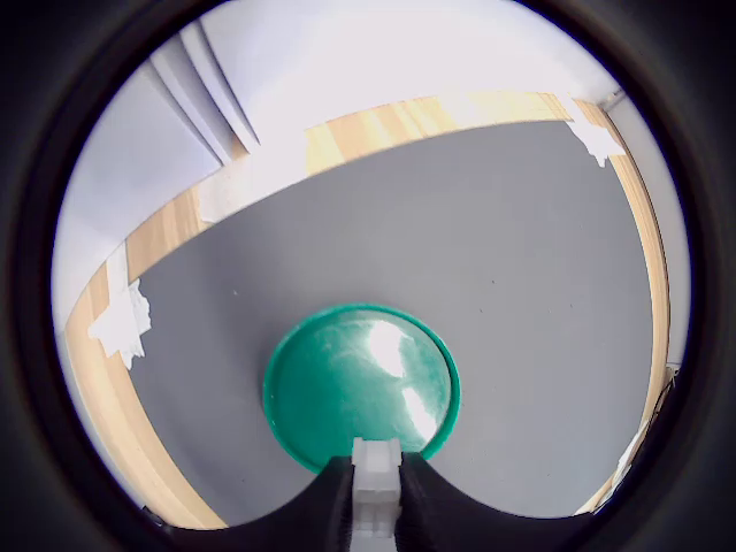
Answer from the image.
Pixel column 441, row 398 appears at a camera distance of 13.5cm.
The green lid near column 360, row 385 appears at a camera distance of 13.4cm.
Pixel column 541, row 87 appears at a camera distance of 15.3cm.
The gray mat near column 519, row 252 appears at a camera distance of 14.7cm.
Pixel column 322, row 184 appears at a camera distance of 14.3cm.
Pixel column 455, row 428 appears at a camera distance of 13.8cm.
